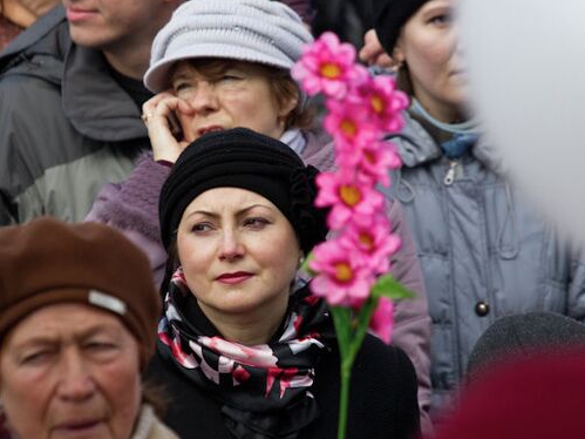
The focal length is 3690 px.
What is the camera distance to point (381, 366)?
883 cm

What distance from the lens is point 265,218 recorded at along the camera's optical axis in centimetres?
869

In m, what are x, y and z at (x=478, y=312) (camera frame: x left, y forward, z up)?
(-0.51, 10.01, -0.25)

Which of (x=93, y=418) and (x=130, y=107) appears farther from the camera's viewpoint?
(x=130, y=107)

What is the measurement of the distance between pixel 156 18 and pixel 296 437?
2.96m

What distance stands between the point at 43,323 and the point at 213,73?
338 centimetres

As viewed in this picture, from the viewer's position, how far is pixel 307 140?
33.4ft

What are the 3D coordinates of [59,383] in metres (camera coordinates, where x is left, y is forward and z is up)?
(0.42, 6.66, -0.30)

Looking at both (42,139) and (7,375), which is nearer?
(7,375)

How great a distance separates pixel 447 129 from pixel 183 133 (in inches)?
30.5

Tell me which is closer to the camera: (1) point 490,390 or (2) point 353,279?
(1) point 490,390

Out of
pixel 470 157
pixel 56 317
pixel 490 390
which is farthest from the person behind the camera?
pixel 470 157

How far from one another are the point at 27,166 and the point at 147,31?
652 millimetres

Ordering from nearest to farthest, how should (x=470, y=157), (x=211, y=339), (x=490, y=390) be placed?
1. (x=490, y=390)
2. (x=211, y=339)
3. (x=470, y=157)

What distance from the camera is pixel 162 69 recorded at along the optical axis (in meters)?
10.1

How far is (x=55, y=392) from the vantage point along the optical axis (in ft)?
21.8

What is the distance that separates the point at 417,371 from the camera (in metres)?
9.69

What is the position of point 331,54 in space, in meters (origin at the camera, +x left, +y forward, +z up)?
(-0.06, 5.65, 0.25)

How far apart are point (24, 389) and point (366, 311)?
3.24 feet

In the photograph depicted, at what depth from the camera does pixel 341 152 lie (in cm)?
574

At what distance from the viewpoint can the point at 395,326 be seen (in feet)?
31.9

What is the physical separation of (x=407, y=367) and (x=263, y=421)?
0.68 m

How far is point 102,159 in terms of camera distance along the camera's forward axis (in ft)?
34.9
